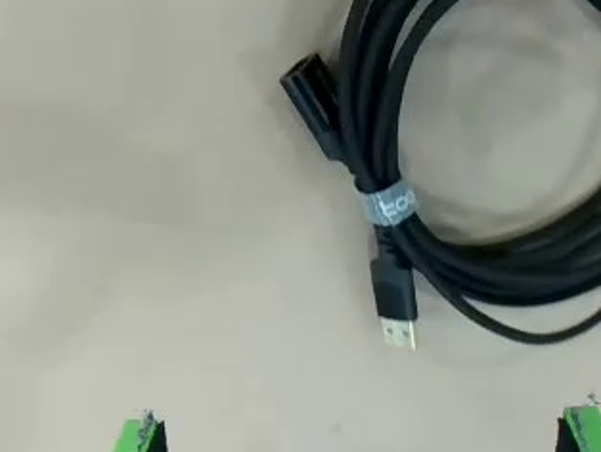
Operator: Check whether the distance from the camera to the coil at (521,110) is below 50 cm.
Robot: Yep.
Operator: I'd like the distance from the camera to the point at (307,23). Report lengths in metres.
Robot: 0.211
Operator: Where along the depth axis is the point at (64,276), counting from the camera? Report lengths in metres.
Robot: 0.229
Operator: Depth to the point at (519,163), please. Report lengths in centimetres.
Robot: 22.9
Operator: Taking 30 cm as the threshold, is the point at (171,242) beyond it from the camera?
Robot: Nope.
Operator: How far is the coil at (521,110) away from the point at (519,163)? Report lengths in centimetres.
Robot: 1.9
